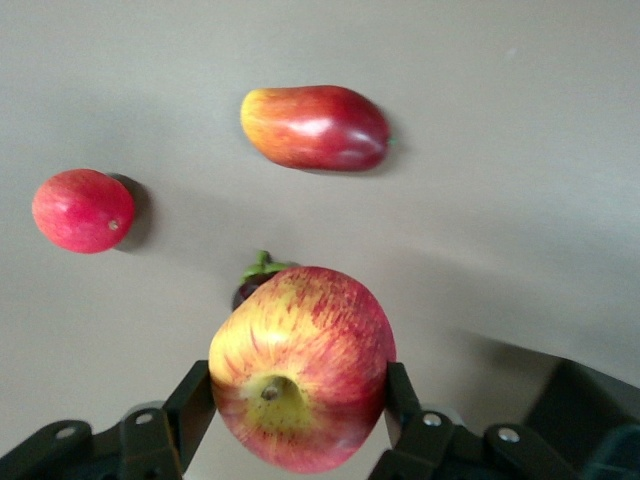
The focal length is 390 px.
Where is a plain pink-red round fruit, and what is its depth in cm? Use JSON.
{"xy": [83, 209], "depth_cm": 32.2}
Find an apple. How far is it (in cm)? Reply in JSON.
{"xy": [301, 355], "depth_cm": 12.7}
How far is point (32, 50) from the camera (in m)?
0.372
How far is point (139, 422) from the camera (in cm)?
10.9
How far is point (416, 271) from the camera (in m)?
0.340
